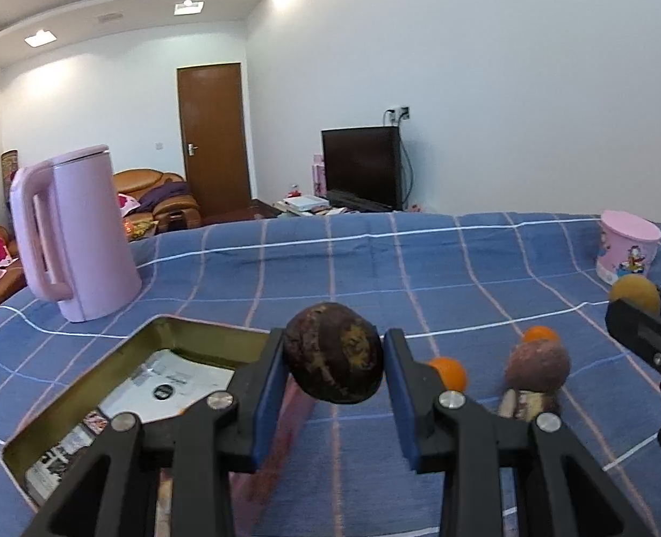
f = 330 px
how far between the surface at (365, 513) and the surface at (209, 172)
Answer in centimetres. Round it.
~439 cm

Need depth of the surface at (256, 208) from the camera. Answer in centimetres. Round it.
Estimated at 430 cm.

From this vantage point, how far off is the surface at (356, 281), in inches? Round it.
Close to 16 in.

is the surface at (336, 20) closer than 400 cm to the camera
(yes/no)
Yes.

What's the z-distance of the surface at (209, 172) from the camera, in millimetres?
Depth: 3984 mm.

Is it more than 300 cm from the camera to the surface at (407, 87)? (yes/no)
No.

